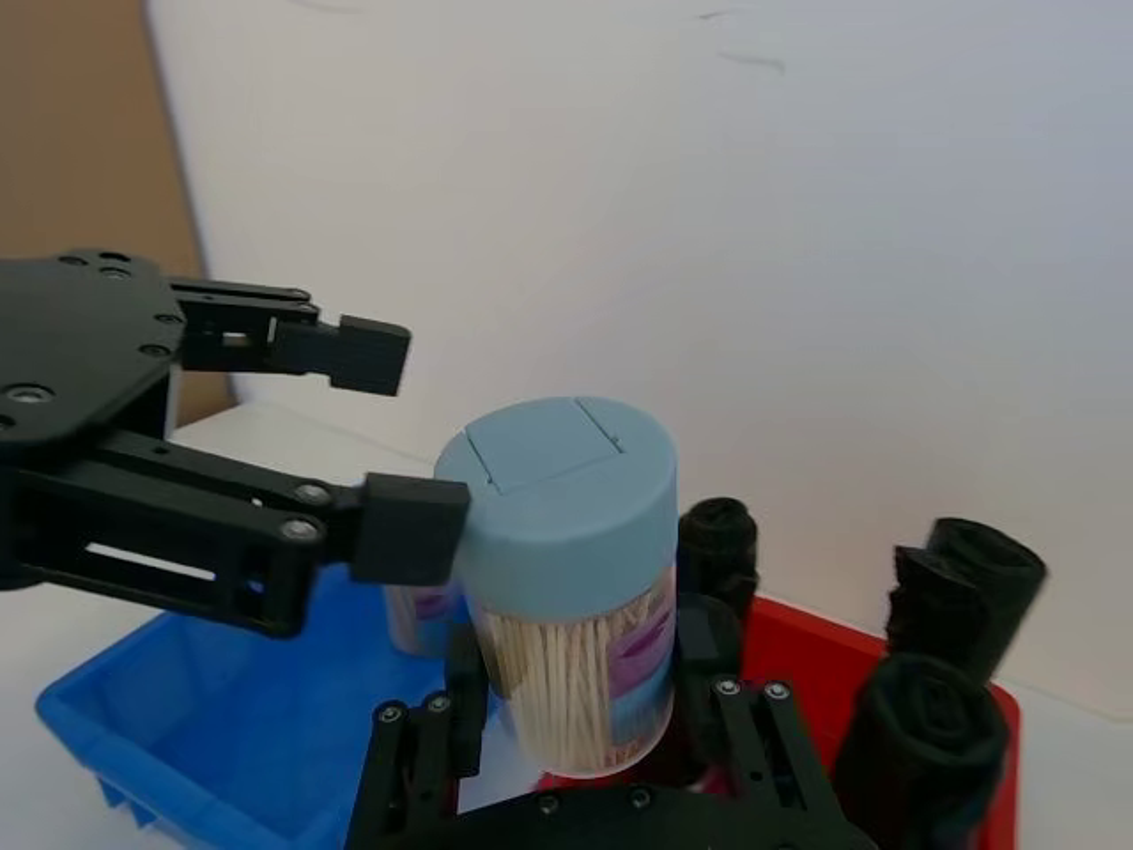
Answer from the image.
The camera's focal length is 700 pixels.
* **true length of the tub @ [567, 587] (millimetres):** 83
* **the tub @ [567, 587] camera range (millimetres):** 123
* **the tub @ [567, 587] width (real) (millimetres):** 42
